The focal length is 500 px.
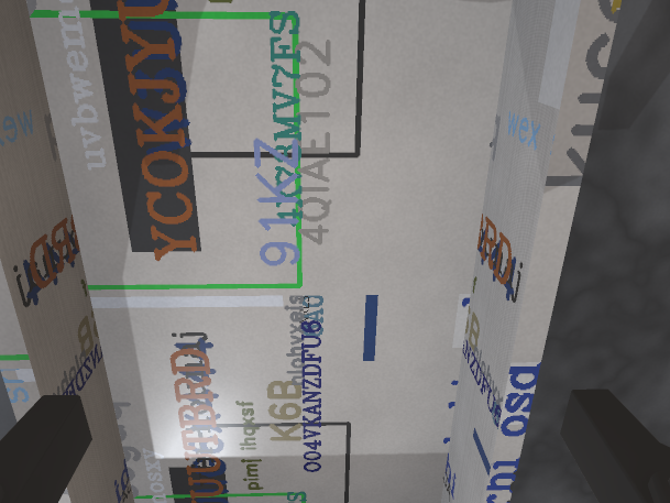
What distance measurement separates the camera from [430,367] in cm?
13.9

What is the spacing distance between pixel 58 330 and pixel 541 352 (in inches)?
4.09

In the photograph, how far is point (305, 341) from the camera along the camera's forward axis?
0.134 metres

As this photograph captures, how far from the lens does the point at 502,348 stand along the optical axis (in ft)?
0.355

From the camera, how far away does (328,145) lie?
11.2 centimetres

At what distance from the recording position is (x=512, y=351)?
103mm

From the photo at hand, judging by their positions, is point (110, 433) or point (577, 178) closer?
point (577, 178)

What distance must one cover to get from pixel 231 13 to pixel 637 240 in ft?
0.367

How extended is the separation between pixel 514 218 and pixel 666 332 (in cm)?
7.5

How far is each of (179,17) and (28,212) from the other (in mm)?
49

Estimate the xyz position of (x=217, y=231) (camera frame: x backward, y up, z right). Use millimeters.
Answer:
(-119, 5, -28)

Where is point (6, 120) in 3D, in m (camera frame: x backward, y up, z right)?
(-0.091, 0.024, -0.061)

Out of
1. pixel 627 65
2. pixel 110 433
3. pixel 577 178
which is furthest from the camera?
pixel 110 433

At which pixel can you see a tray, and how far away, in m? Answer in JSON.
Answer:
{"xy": [283, 230], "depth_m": 0.120}

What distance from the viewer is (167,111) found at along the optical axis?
10.7 centimetres

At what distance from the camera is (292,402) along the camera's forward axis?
0.466 feet

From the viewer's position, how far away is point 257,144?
111mm
